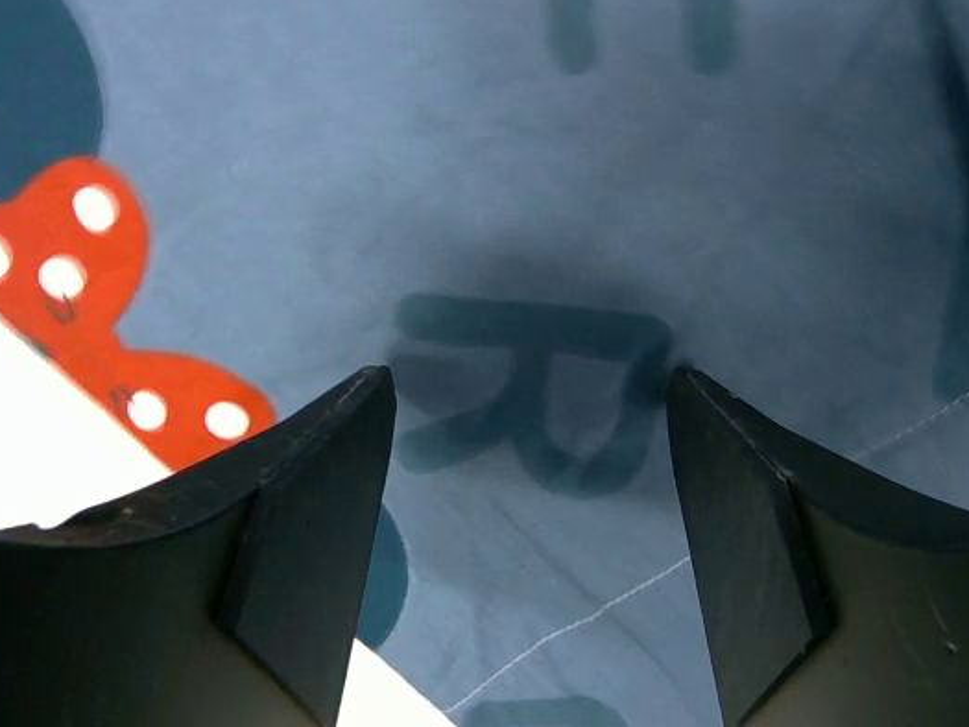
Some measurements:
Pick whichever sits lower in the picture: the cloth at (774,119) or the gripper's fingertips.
The gripper's fingertips are lower in the picture.

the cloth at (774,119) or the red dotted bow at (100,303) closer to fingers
The nearer one: the cloth.

